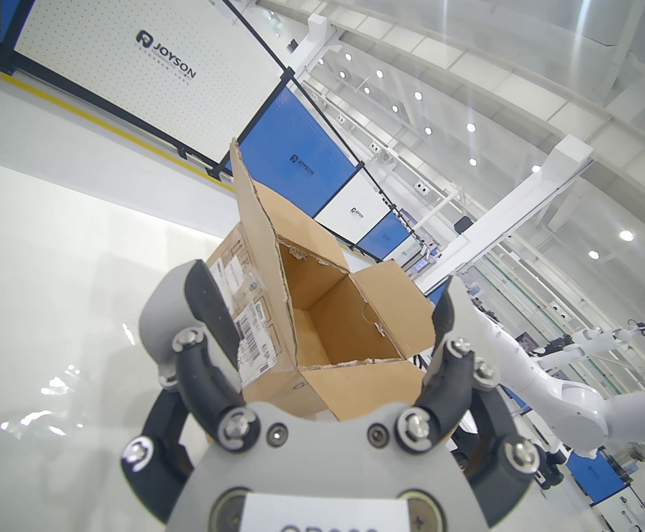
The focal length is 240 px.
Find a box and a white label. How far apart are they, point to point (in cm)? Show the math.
Box: at (328, 337), depth ≈ 56.6 cm
White label: at (256, 355), depth ≈ 25.5 cm
Difference across the image ≈ 10.5 cm
Depth difference = 56.6 − 25.5 = 31.1 cm
Distance = √(difference across the image² + depth difference²) = √(10.5² + 31.1²) = 32.8 cm
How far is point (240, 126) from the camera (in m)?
2.108
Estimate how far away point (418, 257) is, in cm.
614.7
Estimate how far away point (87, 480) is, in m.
0.176
